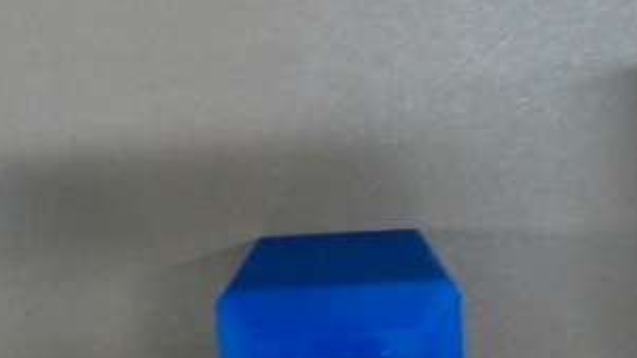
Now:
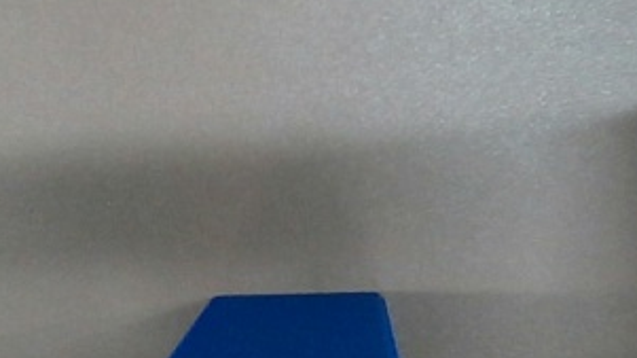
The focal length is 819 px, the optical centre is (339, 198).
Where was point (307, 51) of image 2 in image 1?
[345, 0]
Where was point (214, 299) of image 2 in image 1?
[261, 239]
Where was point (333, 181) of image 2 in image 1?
[367, 124]
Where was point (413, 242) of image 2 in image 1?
[443, 184]
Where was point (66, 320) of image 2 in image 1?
[111, 255]
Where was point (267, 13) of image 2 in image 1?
out of view
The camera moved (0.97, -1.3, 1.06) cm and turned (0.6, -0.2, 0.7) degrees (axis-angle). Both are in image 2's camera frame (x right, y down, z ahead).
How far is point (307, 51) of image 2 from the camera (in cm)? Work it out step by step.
Match in image 1: (345, 0)
Lens distortion: small
Without the rotation = (345, 0) rotated by (-0.6, 0.2, -0.7) degrees = (345, 9)
Parallax in y = 9 - 51 = -42 px
Pixels from centre = 9 - 198 = -189 px
Depth = (focal length * move down - pixels from centre * move ahead) / parallax = (819 * (-1.3) - (-189) * 1.06) / (-42) = (-1064.7 - (-200.34)) / (-42) = -864.36 / (-42) = 20.6 cm
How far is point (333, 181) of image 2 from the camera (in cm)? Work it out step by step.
Match in image 1: (367, 124)
Lens distortion: small
Without the rotation = (367, 124) rotated by (-0.6, 0.2, -0.7) degrees = (369, 132)
Parallax in y = 132 - 181 = -49 px
Pixels from centre = 132 - 198 = -66 px
Depth = (focal length * move down - pixels from centre * move ahead) / parallax = (819 * (-1.3) - (-66) * 1.06) / (-49) = (-1064.7 - (-69.96)) / (-49) = -994.74 / (-49) = 20.3 cm
